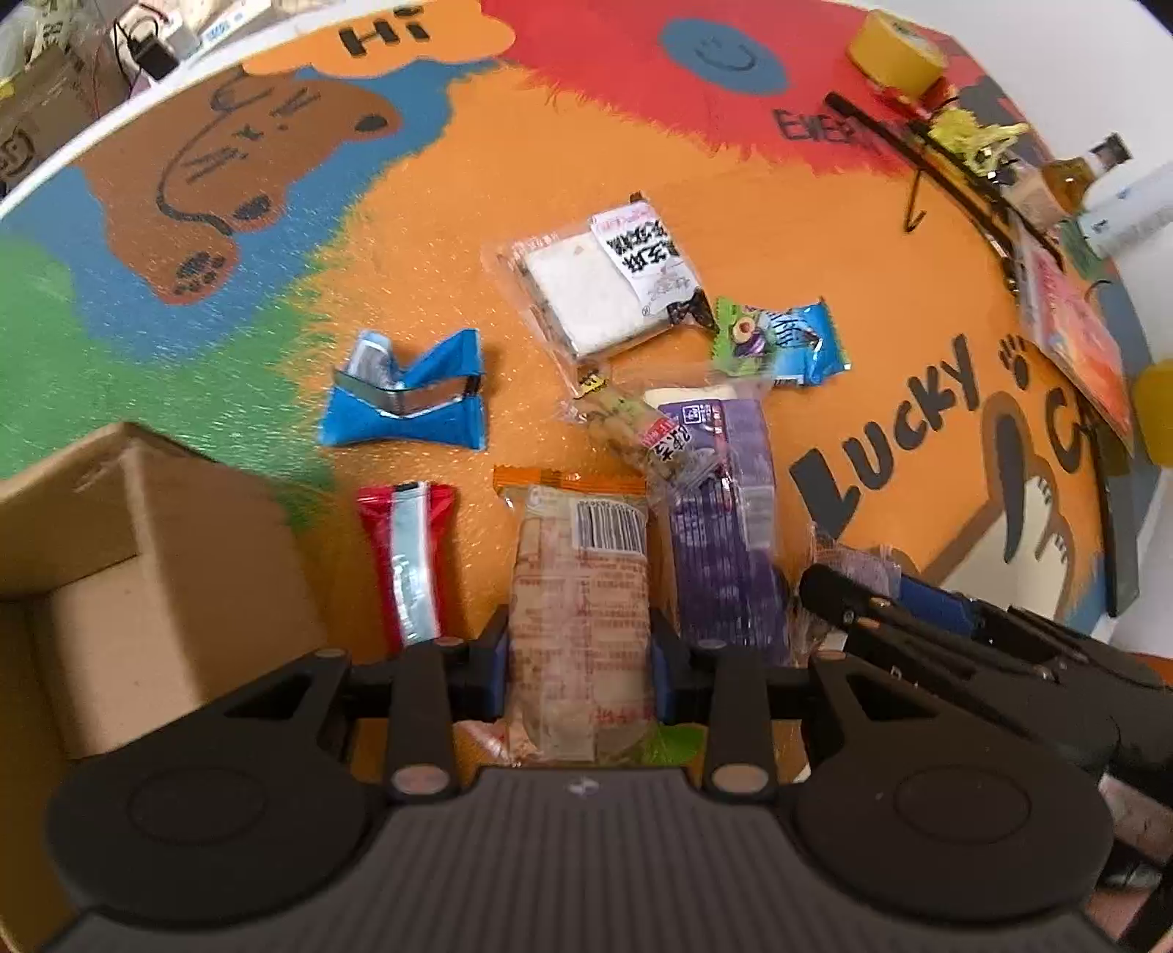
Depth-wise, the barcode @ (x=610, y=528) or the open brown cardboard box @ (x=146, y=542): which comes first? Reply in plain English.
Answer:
The nearer to the camera, of the barcode @ (x=610, y=528) and the open brown cardboard box @ (x=146, y=542), is the open brown cardboard box.
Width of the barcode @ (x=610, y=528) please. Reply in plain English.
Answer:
The physical width of the barcode @ (x=610, y=528) comes out to 19mm.
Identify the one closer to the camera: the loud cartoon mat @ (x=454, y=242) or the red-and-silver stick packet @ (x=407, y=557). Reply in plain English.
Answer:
Between the loud cartoon mat @ (x=454, y=242) and the red-and-silver stick packet @ (x=407, y=557), the lens is nearest to the red-and-silver stick packet.
